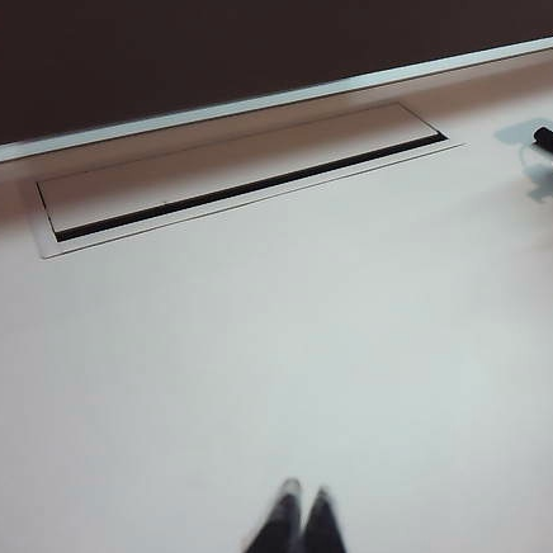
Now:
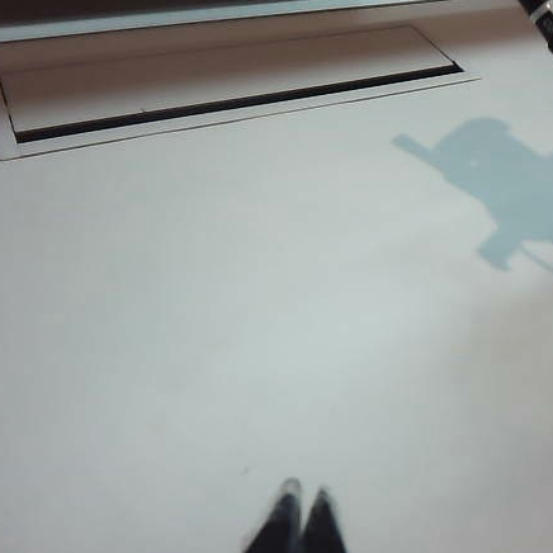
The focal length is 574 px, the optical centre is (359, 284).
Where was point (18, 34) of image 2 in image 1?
[52, 146]
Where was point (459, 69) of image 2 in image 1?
[444, 137]
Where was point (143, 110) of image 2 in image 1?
[167, 202]
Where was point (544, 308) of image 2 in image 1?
[542, 346]
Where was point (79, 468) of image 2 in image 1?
[132, 523]
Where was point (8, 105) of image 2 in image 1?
[47, 209]
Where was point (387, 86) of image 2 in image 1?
[381, 159]
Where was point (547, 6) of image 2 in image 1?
moved
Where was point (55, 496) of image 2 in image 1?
[112, 550]
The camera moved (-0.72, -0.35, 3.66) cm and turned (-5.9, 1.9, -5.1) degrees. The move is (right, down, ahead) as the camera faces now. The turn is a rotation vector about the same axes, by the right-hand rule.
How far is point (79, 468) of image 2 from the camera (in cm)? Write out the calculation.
Same point in image 1: (132, 523)
Lens distortion: small
Corrected for the turn = (132, 523) rotated by (5.9, -1.9, 5.1) degrees = (101, 438)
Parallax in y = 438 - 468 = -30 px
Pixels from centre = 438 - 284 = 154 px
Depth = (focal length · move down - pixels from centre · move ahead) / parallax = (574 · (-0.35) - 154 · 3.66) / (-30) = (-200.9 - 563.64) / (-30) = -764.54 / (-30) = 25.5 cm
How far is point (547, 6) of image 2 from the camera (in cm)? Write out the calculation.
Same point in image 1: it moved, so can't triangulate
Estimated depth ≈ 32.6 cm
